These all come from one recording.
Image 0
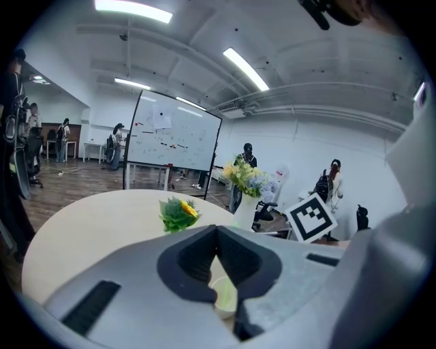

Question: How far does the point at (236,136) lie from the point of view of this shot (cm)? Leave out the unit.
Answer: 387

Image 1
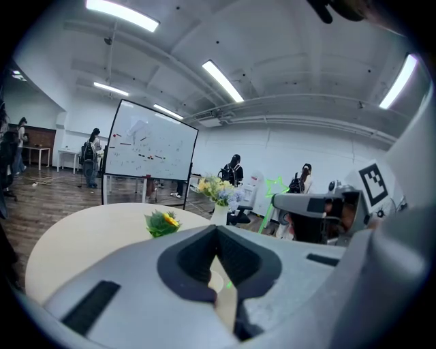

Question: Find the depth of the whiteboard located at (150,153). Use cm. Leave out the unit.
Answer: 117

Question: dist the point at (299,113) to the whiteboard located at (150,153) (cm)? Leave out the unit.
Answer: 343

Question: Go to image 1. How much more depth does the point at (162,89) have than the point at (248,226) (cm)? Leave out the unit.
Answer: 45

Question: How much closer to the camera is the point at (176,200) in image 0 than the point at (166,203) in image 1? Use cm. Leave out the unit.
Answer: 198

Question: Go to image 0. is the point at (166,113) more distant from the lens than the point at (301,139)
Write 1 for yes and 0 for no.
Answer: 0

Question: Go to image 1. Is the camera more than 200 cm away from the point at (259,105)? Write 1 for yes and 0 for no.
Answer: 1

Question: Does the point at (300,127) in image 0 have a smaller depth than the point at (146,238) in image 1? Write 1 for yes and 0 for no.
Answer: 0

